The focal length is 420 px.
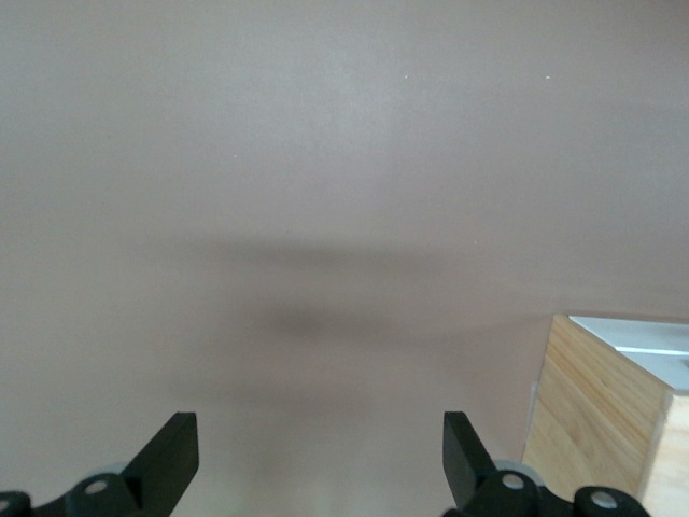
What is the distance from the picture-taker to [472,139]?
50.0 centimetres

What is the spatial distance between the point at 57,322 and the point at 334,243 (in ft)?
1.234

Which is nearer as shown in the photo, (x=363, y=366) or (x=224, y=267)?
(x=224, y=267)

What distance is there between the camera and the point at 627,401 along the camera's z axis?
0.423 metres

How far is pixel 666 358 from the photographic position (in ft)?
1.434

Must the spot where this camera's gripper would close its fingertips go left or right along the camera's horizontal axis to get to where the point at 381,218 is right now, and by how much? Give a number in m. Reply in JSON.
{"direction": "right", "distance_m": 0.052}

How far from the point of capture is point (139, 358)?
1.823ft

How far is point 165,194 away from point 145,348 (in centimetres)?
20.8

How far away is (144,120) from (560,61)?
489mm

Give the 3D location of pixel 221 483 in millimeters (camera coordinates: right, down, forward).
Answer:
(-186, 322, 606)

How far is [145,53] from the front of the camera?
466mm

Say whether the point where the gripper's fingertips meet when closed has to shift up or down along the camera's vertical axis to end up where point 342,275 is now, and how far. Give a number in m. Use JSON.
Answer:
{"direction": "up", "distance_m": 0.047}

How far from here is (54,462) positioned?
0.588 m

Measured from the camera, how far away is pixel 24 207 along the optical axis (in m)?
0.503

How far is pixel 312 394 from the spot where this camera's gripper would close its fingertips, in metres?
0.434

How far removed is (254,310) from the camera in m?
0.546

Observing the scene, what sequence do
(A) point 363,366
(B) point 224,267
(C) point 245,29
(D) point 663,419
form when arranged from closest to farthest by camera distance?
(D) point 663,419 → (C) point 245,29 → (B) point 224,267 → (A) point 363,366

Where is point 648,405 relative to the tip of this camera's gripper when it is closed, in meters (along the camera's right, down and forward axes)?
(0.298, 0.074, 0.231)

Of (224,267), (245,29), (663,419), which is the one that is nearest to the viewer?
(663,419)

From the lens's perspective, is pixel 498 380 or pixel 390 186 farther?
pixel 498 380

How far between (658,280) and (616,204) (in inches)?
4.99

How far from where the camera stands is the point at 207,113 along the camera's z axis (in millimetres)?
484

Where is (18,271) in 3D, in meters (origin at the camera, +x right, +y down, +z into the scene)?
(-0.416, 0.011, 0.522)

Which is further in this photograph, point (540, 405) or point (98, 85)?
point (540, 405)

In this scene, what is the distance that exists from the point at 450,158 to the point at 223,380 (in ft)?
1.366

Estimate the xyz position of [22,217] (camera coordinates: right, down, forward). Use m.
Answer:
(-0.399, -0.057, 0.506)

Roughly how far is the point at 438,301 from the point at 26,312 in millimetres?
537
